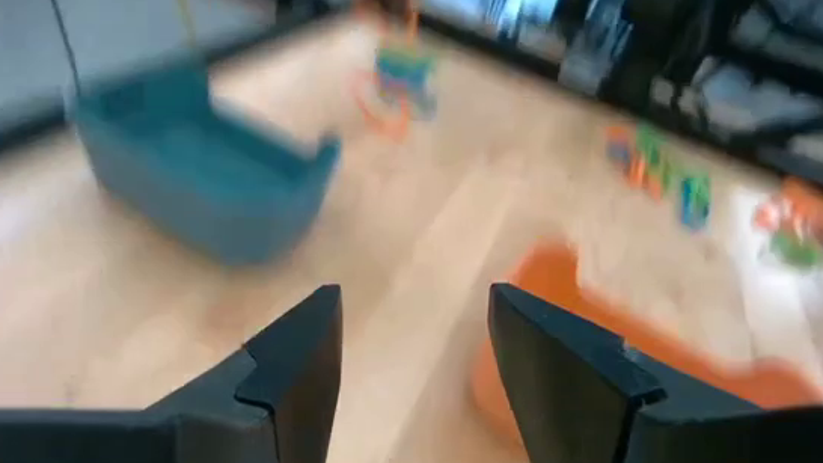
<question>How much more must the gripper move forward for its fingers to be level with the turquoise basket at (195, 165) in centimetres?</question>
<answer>24.1 centimetres</answer>
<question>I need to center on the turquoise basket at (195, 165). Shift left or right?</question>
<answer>left</answer>
